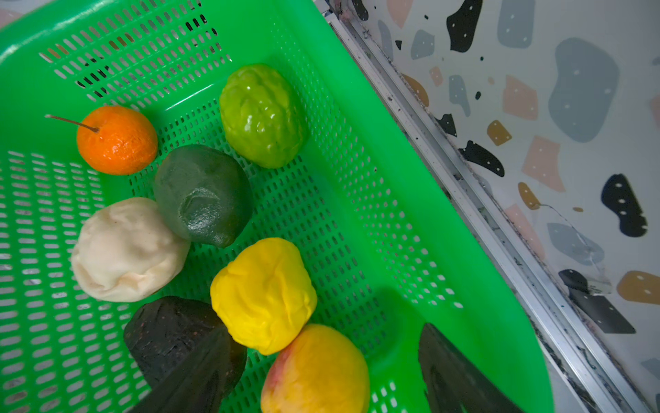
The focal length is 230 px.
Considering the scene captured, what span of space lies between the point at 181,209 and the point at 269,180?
0.08 meters

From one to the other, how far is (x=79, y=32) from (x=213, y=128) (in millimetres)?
110

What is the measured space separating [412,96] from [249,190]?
0.23 metres

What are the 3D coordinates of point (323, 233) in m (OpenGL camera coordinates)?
(-0.001, -0.025, -0.210)

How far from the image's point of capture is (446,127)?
0.888ft

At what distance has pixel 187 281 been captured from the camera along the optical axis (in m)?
0.21

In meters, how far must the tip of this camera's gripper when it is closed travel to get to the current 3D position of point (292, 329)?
0.05

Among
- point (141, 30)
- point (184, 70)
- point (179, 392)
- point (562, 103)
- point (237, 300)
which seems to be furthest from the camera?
point (184, 70)

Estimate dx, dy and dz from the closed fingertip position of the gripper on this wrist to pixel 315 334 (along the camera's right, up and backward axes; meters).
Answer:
(-0.005, -0.024, -0.047)

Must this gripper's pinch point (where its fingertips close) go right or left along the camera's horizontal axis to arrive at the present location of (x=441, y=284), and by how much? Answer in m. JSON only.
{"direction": "right", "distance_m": 0.063}

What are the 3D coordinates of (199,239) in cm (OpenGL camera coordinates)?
(-9.1, -2.5, -16.8)

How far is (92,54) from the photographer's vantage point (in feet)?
0.64

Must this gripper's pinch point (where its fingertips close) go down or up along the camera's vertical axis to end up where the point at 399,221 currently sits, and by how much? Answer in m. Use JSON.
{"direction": "up", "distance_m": 0.041}

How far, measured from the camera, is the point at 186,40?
0.22m

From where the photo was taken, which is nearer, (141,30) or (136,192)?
(141,30)

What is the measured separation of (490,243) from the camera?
23.2 cm

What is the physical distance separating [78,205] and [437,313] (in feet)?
0.96

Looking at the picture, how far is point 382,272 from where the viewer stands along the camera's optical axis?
191mm

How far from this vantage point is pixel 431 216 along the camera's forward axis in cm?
11.5

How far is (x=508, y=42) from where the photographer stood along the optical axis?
6.76 inches

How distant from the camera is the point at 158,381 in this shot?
142mm

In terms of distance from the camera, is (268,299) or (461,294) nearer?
(461,294)

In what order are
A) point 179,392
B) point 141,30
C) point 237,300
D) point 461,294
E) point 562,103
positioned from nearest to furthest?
point 179,392 → point 461,294 → point 237,300 → point 562,103 → point 141,30

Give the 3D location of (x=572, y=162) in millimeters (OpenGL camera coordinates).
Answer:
(182, 28, -170)

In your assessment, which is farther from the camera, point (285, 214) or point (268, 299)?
point (285, 214)

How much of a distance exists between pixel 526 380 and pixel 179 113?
327 millimetres

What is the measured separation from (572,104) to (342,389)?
221 mm
